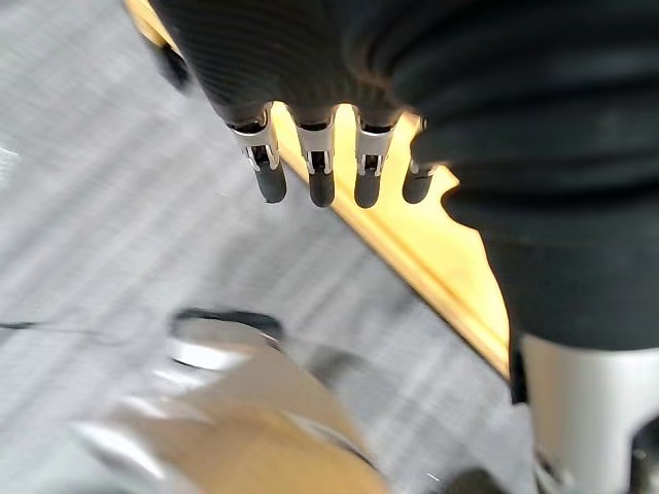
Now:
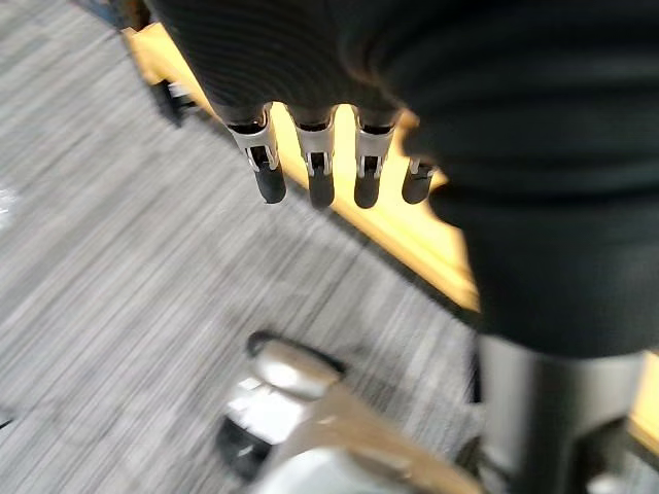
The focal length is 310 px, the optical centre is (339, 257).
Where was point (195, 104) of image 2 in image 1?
hidden
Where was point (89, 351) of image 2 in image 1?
[76, 329]
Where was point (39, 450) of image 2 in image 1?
[22, 420]
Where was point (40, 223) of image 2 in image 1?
[36, 188]
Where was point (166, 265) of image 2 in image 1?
[162, 247]
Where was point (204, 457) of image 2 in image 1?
hidden
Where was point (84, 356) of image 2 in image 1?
[72, 334]
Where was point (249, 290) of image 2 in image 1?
[247, 285]
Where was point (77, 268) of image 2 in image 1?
[71, 240]
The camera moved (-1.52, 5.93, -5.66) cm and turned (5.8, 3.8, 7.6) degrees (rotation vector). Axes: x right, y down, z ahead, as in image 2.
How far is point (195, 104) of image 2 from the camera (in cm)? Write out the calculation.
In image 1: hidden, so can't triangulate
Depth ≈ 59.7 cm
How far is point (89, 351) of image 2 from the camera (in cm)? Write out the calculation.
In image 1: (76, 329)
Lens distortion: small
With the camera's turn undone = (76, 329) rotated by (-5.8, -3.8, -7.6) degrees = (43, 408)
Parallax in y = 408 − 351 = 57 px
Pixels from centre = 408 − 257 = 151 px
Depth = (focal length × move down − pixels from centre × move ahead) / parallax = (310 × 5.93 − 151 × (-5.66)) / 57 = (1838.3 − (-854.66)) / 57 = 2692.96 / 57 = 47.2 cm
